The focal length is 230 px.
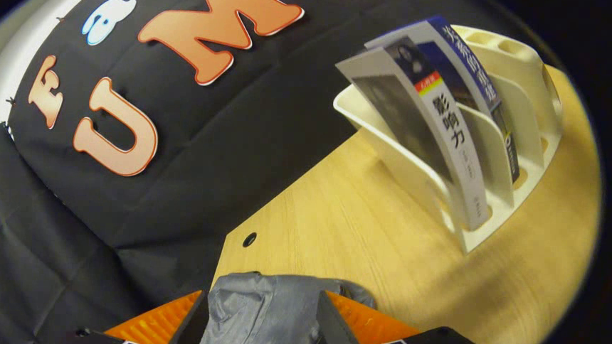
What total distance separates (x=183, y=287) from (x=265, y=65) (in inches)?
39.90

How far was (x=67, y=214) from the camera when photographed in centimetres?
58.4

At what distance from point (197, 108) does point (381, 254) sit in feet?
1.937

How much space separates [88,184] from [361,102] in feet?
3.160

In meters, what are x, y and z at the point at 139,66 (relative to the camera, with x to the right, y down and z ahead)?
(-0.446, -0.376, 0.461)

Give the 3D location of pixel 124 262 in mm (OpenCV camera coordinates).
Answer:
(-801, 449, 705)

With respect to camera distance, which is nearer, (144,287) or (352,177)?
(352,177)

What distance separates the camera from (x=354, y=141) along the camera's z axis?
2.159 feet

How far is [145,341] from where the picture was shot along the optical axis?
52 millimetres

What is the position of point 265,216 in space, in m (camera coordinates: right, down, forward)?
(-0.124, 0.155, 0.678)

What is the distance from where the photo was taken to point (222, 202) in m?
0.710

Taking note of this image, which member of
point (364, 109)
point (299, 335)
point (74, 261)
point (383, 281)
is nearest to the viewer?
point (299, 335)

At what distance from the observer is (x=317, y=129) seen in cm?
66.0

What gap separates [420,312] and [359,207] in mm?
267

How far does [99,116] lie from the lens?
1.630ft

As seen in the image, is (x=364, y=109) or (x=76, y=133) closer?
(x=364, y=109)

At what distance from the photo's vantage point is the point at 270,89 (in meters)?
0.587

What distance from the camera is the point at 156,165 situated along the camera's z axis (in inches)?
24.18

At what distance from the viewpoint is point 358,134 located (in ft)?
2.203

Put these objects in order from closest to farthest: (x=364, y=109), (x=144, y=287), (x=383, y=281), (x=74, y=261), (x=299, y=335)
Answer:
(x=299, y=335), (x=383, y=281), (x=364, y=109), (x=74, y=261), (x=144, y=287)

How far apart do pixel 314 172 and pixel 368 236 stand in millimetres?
343

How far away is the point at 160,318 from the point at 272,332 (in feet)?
0.804

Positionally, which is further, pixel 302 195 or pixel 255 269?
pixel 302 195
